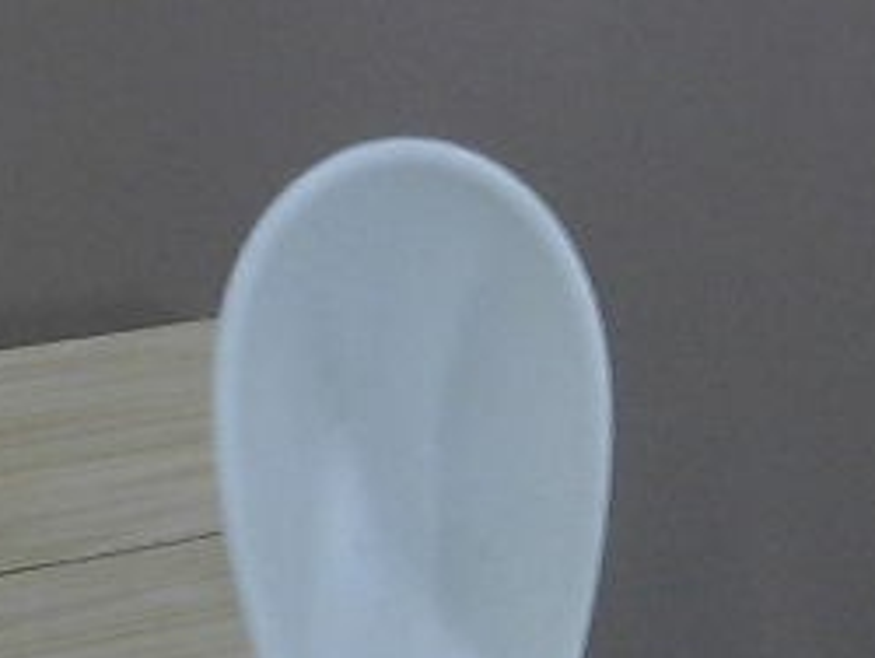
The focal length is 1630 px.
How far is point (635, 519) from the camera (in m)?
0.281
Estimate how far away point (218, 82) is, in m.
0.283
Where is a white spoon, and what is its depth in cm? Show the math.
Location: (418, 425)
Edge pixels: (246, 614), (586, 614)
Apparent span = 586 - 246 = 340 px
Actual span ~ 3.6 cm
Distance from the camera = focal length * actual span / apparent span = 1630 * 3.6 / 340 = 17.3 cm
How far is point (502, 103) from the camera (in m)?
0.293
